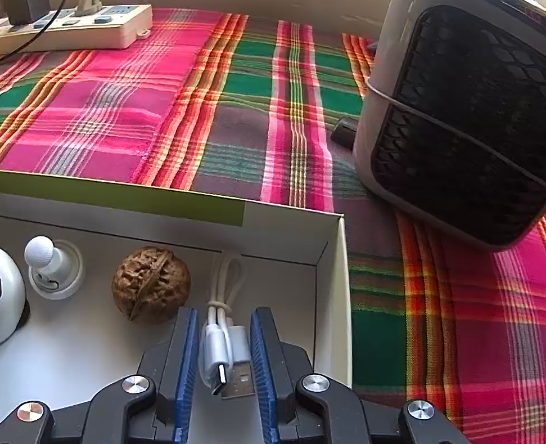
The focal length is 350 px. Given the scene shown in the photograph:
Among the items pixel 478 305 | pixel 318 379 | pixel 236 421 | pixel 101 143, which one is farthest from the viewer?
pixel 101 143

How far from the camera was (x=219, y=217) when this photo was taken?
0.132 metres

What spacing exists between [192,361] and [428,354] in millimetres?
106

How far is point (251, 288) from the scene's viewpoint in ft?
0.466

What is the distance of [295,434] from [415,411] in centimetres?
2.9

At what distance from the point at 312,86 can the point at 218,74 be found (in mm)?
77

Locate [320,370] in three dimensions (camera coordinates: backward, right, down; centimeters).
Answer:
(-11.7, 1.9, 5.3)

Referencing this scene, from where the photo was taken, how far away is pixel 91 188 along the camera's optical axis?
0.407ft

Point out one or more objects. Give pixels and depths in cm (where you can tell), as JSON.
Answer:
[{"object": "small grey heater", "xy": [488, 101], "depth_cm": 12.0}, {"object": "bundled white USB cable", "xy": [224, 343]}]

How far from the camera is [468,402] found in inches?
4.88

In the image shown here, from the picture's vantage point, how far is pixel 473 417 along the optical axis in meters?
0.119

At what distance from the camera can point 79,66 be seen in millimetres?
251

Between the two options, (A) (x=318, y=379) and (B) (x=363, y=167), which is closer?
(A) (x=318, y=379)

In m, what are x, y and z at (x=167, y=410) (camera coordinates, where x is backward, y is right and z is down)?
(-0.069, -0.023, 0.044)

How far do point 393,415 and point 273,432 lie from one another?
0.098 feet

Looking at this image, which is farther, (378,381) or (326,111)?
(326,111)

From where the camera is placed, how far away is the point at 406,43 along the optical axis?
126mm

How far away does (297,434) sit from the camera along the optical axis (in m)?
0.067
